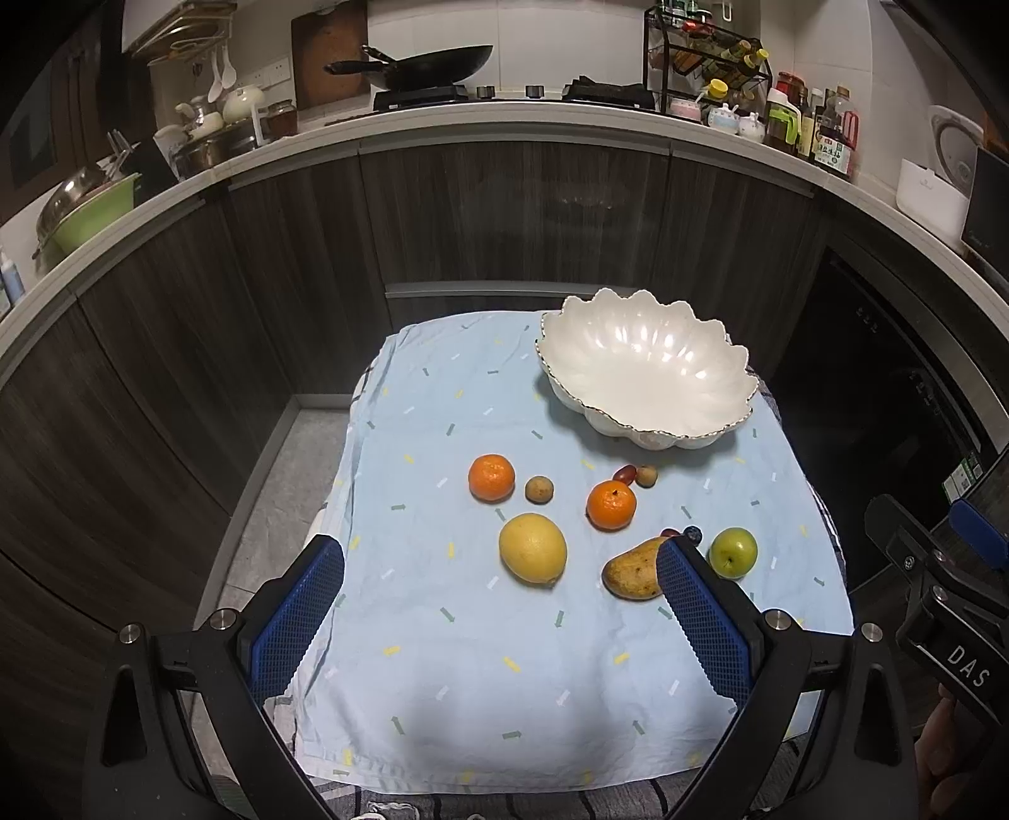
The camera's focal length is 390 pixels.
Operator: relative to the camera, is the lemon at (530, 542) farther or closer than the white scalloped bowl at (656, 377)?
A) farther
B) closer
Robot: B
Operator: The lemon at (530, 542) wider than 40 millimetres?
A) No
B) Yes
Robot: B
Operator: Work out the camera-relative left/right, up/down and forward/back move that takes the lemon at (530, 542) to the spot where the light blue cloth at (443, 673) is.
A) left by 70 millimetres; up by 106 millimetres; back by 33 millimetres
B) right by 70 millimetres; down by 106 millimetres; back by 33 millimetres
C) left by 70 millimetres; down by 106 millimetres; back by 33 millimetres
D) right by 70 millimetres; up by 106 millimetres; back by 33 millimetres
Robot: C
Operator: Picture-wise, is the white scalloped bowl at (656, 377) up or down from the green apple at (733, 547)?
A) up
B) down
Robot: A
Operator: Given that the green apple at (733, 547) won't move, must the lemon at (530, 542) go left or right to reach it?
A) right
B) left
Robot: A
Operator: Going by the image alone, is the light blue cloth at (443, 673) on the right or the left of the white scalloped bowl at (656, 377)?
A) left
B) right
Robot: A
